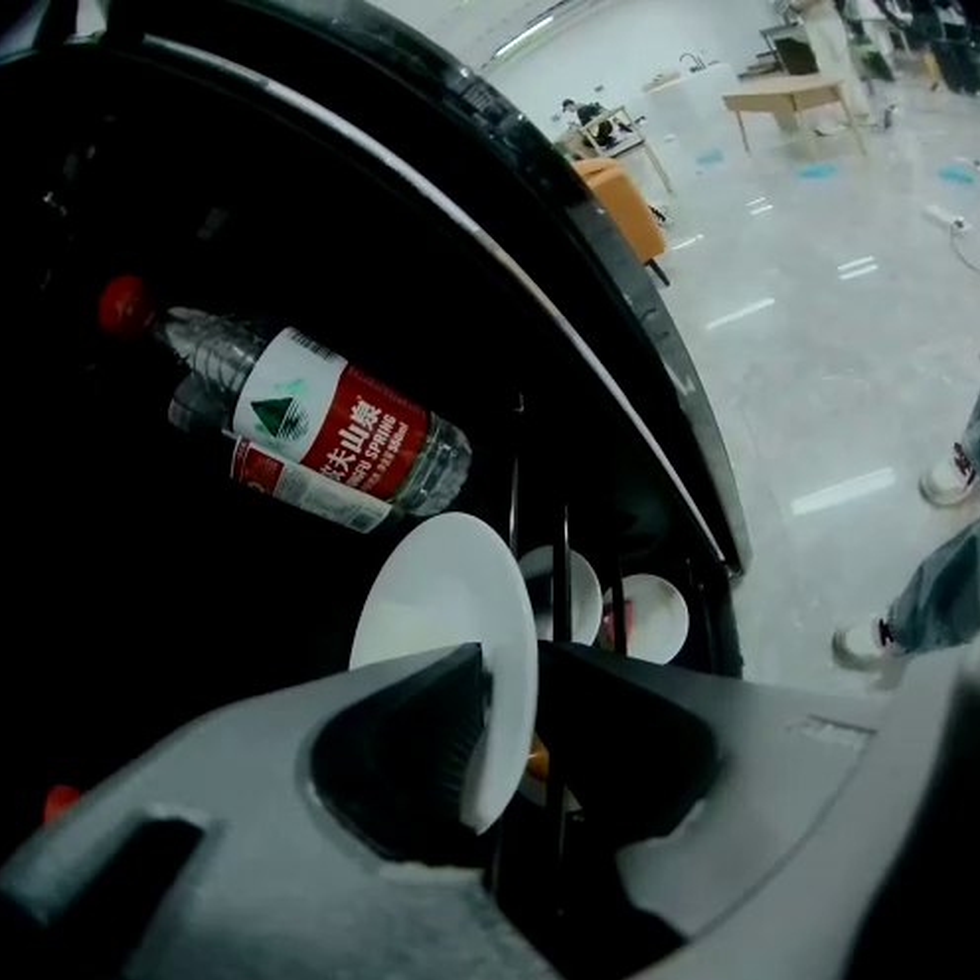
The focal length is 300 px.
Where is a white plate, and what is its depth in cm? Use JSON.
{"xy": [583, 585], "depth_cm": 33.3}
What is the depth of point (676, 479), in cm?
27.0
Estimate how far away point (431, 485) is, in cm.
16.6
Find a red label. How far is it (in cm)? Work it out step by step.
Pixel: (368, 441)
Edges: (326, 415), (414, 456)
Apparent span = √((414 − 326)² + (456 − 415)²) = 97 px
Physical span ≈ 4.7 cm
Distance = focal length × physical span ÷ apparent span = 300 × 4.7 ÷ 97 = 14.5 cm
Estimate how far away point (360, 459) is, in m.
0.140
